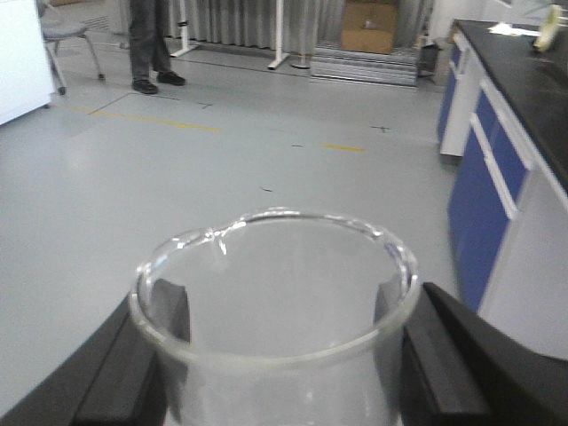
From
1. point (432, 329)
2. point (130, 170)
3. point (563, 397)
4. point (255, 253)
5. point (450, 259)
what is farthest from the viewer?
point (130, 170)

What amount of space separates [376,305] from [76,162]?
2558 mm

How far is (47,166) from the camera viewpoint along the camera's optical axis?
2.344m

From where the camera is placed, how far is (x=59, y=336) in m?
1.371

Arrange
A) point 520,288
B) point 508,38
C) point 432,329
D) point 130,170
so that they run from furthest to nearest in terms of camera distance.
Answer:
point 130,170 > point 508,38 > point 520,288 > point 432,329

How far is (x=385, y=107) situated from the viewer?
3.506 metres

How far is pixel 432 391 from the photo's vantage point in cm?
8.1

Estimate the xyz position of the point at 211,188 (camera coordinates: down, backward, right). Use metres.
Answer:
(-0.049, -2.234, -0.363)

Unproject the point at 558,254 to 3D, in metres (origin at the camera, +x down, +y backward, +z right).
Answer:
(0.143, -1.124, 0.701)

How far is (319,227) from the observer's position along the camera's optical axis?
0.426ft

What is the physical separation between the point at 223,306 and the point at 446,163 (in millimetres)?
2718

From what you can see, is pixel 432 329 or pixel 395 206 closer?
pixel 432 329

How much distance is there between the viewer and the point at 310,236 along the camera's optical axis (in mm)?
131

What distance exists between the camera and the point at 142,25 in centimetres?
327.0

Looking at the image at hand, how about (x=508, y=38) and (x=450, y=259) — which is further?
(x=508, y=38)

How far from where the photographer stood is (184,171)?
2378 millimetres

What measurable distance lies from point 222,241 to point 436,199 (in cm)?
227.6

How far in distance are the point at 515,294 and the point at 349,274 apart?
1.271 meters

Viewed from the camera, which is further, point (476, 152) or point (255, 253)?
point (476, 152)

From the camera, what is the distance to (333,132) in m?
2.996

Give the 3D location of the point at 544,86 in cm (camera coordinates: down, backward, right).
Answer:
(-34.6, -137.0, 81.0)

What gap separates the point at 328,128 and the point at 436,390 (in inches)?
119.49

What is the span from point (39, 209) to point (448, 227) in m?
1.860
